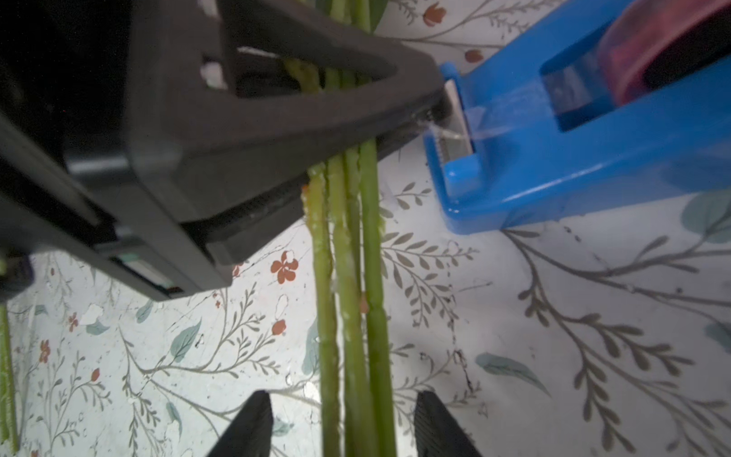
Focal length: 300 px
The z-distance from the camera to pixel x=601, y=311 is 0.110 m.
The z-distance from the camera to pixel x=556, y=235 is 0.119 m.
The z-distance from the camera to pixel x=335, y=174 is 0.083 m.
The z-distance from the camera to pixel x=572, y=260 is 0.116 m.
The z-distance from the camera to pixel x=506, y=226 is 0.122 m.
